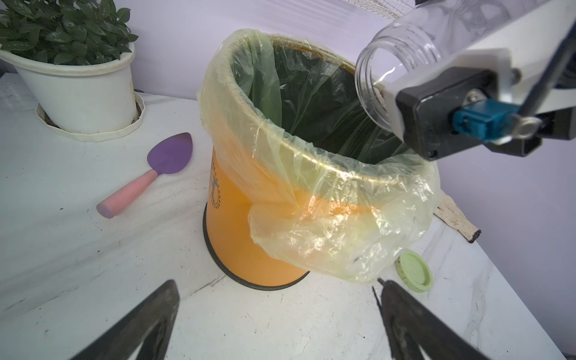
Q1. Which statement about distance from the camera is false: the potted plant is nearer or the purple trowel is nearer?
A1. the purple trowel is nearer

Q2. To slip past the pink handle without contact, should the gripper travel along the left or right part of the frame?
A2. right

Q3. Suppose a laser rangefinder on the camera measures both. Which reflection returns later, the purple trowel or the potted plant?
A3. the purple trowel

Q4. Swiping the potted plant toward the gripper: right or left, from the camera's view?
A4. right

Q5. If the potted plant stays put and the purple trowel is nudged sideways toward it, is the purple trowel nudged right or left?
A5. left

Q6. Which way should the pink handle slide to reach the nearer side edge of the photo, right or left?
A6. left

